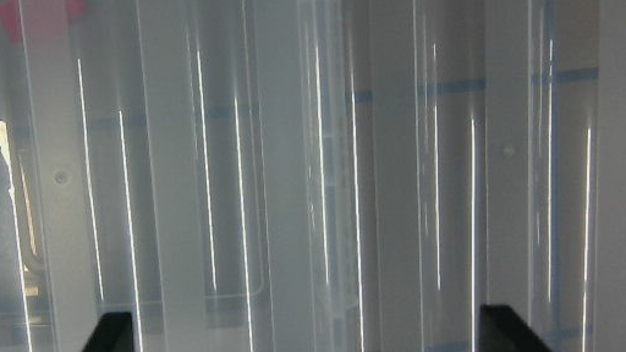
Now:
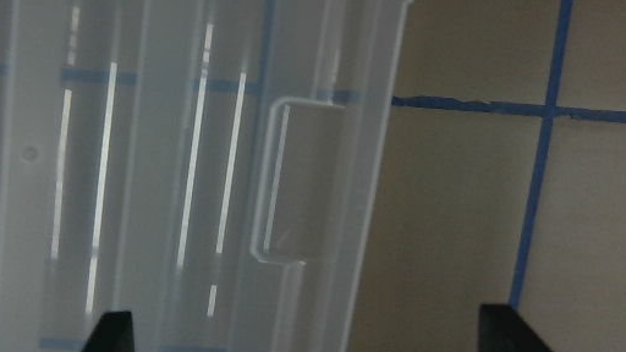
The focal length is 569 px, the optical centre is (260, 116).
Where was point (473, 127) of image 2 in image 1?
out of view
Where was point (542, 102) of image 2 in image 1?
out of view
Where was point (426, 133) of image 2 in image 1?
out of view
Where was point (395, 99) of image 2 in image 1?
out of view
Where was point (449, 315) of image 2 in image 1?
out of view
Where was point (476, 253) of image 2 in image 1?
out of view
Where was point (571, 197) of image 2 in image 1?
out of view
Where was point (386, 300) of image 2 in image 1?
out of view
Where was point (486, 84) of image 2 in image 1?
out of view
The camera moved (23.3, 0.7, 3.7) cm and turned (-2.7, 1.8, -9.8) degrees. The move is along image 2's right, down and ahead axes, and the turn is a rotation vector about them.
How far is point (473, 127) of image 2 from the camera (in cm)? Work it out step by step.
Same point in image 1: out of view, so can't triangulate
Depth by eye ≈ 48.0 cm
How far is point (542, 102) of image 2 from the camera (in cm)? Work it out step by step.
Same point in image 1: out of view, so can't triangulate
Depth by eye ≈ 47.8 cm
